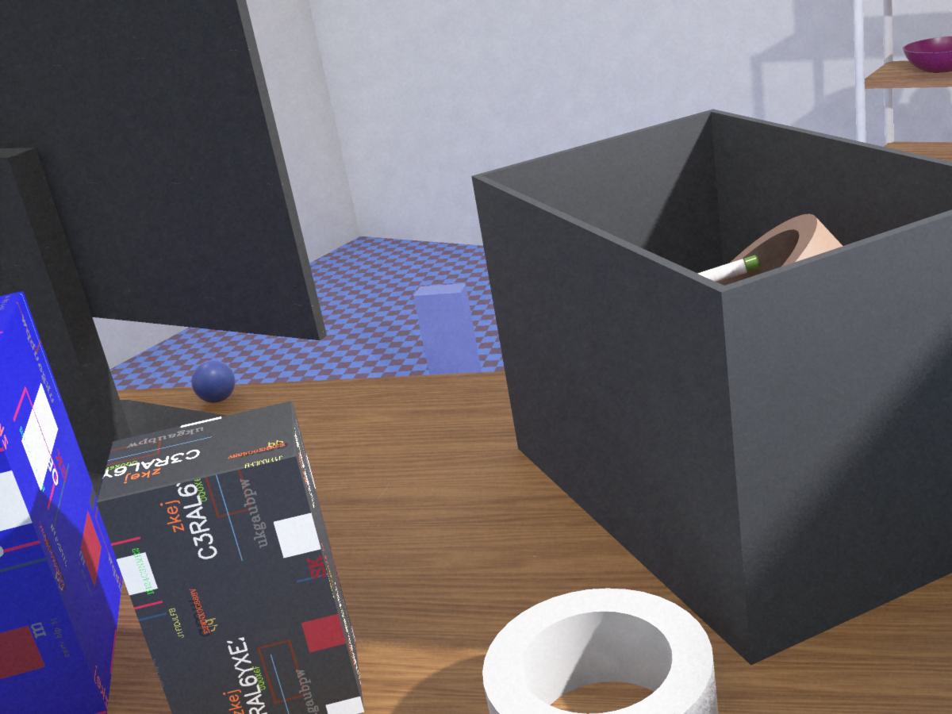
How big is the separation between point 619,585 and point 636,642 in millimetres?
97

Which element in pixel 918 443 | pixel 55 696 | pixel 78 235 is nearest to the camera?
pixel 918 443

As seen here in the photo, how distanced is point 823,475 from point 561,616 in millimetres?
156

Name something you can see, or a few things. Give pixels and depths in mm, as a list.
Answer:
- box (232,566): 567 mm

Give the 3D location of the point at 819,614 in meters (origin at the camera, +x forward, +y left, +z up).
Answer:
(0.609, -0.189, -0.142)

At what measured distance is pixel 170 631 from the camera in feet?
1.887

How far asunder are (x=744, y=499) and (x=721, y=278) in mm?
190

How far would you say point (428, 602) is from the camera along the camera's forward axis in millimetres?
700

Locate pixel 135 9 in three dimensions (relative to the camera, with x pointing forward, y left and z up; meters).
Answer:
(0.703, 0.217, 0.221)

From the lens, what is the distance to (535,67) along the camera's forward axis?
362.9 centimetres

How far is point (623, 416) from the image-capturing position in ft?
2.154

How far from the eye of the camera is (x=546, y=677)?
592mm

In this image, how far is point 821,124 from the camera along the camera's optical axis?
315.2cm

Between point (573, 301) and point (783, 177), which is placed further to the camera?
point (783, 177)

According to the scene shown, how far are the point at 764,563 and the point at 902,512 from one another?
0.092 meters

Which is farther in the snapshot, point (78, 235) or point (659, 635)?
point (78, 235)

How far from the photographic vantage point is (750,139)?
78.9 centimetres

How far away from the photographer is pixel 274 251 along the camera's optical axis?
0.733 m
